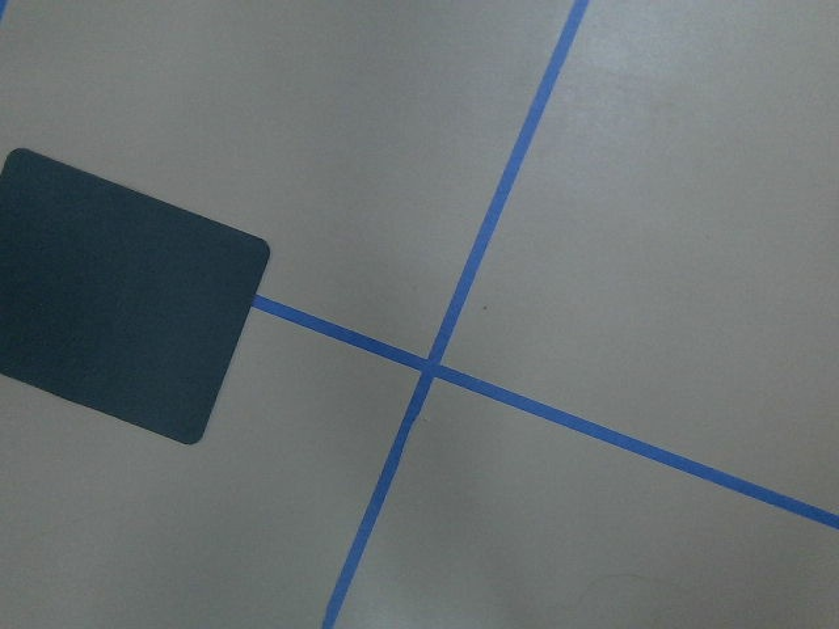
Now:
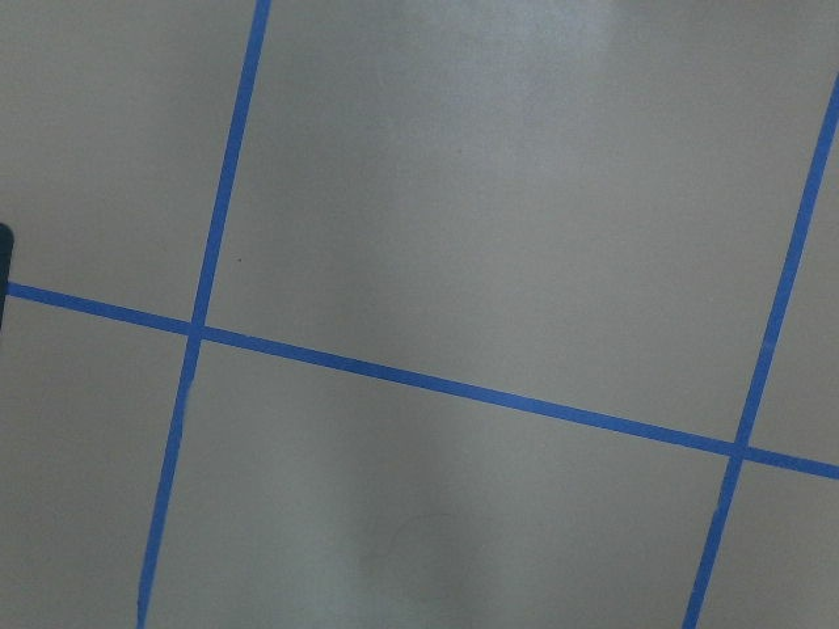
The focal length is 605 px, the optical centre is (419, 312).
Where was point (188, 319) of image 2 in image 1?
[424, 355]
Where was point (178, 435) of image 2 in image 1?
[394, 466]
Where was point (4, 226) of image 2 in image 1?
[264, 242]
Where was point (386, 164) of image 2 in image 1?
[638, 239]
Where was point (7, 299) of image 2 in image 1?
[250, 310]
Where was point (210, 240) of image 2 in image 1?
[459, 285]
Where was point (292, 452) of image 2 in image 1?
[502, 498]
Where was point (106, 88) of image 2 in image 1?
[387, 127]
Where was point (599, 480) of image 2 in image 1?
[787, 564]
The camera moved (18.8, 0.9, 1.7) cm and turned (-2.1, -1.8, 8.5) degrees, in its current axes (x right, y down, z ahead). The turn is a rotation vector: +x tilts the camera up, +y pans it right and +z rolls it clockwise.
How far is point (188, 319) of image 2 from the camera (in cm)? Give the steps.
Match in image 1: (424, 355)
Lens distortion: small
Without the rotation = (424, 355) rotated by (2.1, 1.8, -8.5) degrees = (448, 330)
Shift in x = 448 - 188 = 260 px
Pixels from centre = 448 - 419 = 29 px
Depth = (focal length * move right - pixels from centre * move ahead) / shift = (605 * 18.8 - 29 * 1.7) / 260 = (11374 - 49.3) / 260 = 11324.7 / 260 = 43.6 cm
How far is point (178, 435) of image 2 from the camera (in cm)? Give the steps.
Match in image 1: (394, 466)
Lens distortion: small
Without the rotation = (394, 466) rotated by (2.1, 1.8, -8.5) degrees = (434, 443)
Shift in x = 434 - 178 = 256 px
Pixels from centre = 434 - 419 = 15 px
Depth = (focal length * move right - pixels from centre * move ahead) / shift = (605 * 18.8 - 15 * 1.7) / 256 = (11374 - 25.5) / 256 = 11348.5 / 256 = 44.3 cm
